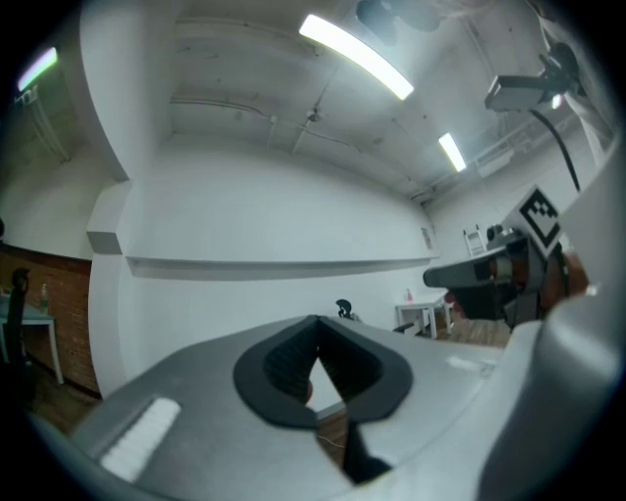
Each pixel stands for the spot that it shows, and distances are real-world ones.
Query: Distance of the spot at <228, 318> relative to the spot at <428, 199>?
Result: 4.52 metres or so.
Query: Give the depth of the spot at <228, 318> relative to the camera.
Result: The spot at <228, 318> sits about 1.04 metres away.
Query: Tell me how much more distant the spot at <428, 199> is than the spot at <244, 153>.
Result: Around 1.65 metres deeper.
